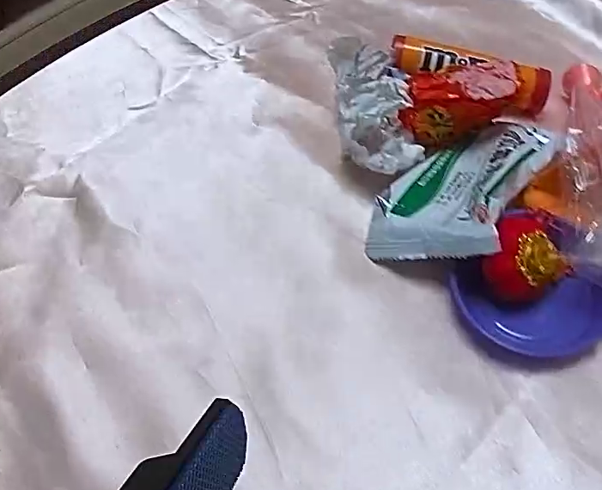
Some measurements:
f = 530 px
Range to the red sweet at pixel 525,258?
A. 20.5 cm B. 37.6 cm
A

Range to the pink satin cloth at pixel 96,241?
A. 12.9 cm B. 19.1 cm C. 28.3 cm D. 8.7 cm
C

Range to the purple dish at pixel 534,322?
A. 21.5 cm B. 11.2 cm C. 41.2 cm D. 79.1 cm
A

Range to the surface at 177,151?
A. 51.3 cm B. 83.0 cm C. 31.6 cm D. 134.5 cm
C

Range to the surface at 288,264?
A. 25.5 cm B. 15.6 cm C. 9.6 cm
A

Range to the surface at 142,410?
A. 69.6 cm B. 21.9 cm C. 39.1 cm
B

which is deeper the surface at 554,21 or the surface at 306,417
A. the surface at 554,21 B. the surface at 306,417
A

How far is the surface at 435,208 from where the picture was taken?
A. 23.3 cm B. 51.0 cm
A

